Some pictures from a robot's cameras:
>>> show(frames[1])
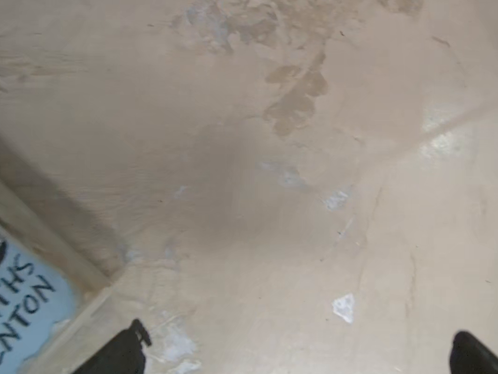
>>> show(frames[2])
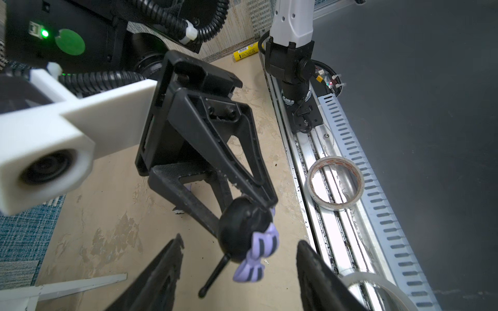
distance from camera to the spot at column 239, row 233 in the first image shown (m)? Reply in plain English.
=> It's roughly 0.219 metres from the lens.
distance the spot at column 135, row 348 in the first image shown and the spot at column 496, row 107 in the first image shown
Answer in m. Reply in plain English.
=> Somewhere around 0.302 metres.
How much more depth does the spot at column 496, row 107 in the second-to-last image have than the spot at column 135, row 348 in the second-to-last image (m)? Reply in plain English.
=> Around 0.138 metres deeper.
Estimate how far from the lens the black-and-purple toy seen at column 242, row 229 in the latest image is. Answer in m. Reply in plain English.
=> It's roughly 0.091 metres from the lens.
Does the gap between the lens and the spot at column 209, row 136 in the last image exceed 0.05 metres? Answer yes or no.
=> Yes
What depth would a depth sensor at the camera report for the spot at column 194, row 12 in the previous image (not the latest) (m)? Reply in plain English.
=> Maybe 0.240 metres.
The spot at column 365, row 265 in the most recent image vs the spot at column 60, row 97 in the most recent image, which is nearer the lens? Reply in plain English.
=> The spot at column 60, row 97 in the most recent image, it seems.
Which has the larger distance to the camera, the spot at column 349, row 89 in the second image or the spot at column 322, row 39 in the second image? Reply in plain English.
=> The spot at column 322, row 39 in the second image lies farther out.
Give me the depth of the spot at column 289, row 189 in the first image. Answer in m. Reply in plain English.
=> Close to 0.224 metres.
